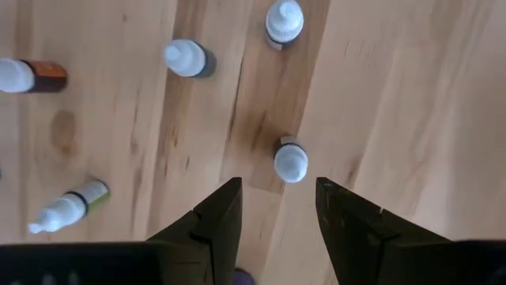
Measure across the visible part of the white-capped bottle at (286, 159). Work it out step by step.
Physical size: about 1.7 cm
Endpoints: (273, 159), (307, 159)
Apparent size = 307 - 273 = 34 px
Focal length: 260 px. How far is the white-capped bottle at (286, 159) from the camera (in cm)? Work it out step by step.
Distance from the camera = focal length * physical size / apparent size = 260 * 1.7 / 34 = 13.0 cm
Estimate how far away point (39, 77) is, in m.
0.14
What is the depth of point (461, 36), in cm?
14.6
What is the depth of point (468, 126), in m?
0.15
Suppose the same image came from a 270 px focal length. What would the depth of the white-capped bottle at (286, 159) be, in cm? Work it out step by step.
Distance from the camera = focal length * physical size / apparent size = 270 * 1.7 / 34 = 13.5 cm
